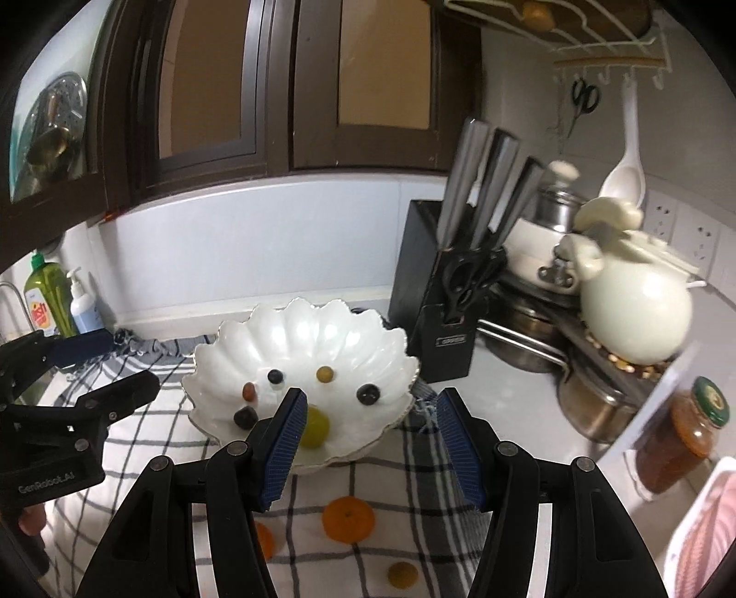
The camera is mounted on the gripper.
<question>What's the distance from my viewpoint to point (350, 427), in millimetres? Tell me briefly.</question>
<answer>Roughly 310 mm from the viewpoint.</answer>
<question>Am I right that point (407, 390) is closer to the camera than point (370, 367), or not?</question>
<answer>yep</answer>
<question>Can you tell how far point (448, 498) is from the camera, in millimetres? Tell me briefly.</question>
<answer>That's 239 mm.</answer>
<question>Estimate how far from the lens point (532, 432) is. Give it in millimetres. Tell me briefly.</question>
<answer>That's 304 mm.</answer>
